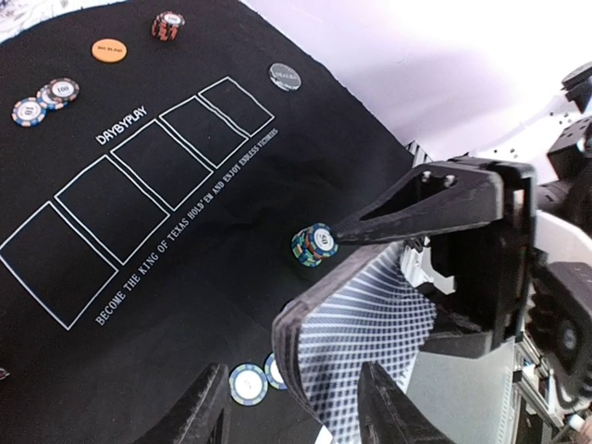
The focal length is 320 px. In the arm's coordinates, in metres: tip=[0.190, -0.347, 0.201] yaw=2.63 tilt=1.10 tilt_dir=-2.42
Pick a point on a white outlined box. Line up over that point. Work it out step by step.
White outlined box: at (42, 275)
Spot straight below the gripper: (294, 377)
Error right in the image ≈ -0.127 m
Error up in the image ≈ 0.061 m
Image right, in the arm's axes = (cos(yaw), sin(yaw)) = (cos(2.63), sin(2.63)) = (-0.872, 0.490)
Image up, in the arm's axes = (-sin(yaw), cos(yaw)) = (-0.490, -0.872)
Move = error right × image right + error up × image up = -0.127 × (-0.872, 0.490) + 0.061 × (-0.490, -0.872) = (0.081, -0.115) m
Target = tip + move = (0.190, -0.347) + (0.081, -0.115) = (0.271, -0.462) m
Length of the move = √(0.081² + (-0.115)²) = 0.141 m
Lined up before moving (within 0.02 m)? 0.141 ≥ 0.02, so no
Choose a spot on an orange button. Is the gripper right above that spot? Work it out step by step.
Orange button: at (107, 50)
Spot straight below the gripper: (294, 377)
Error right in the image ≈ -0.177 m
Error up in the image ≈ 0.357 m
Image right, in the arm's axes = (cos(yaw), sin(yaw)) = (cos(2.63), sin(2.63)) = (-0.872, 0.490)
Image up, in the arm's axes = (-sin(yaw), cos(yaw)) = (-0.490, -0.872)
Move = error right × image right + error up × image up = -0.177 × (-0.872, 0.490) + 0.357 × (-0.490, -0.872) = (-0.021, -0.398) m
Target = tip + move = (0.190, -0.347) + (-0.021, -0.398) = (0.169, -0.745) m
Length of the move = √((-0.021)² + (-0.398)²) = 0.399 m
Lined up (within 0.02 m)? 0.399 ≥ 0.02, so no
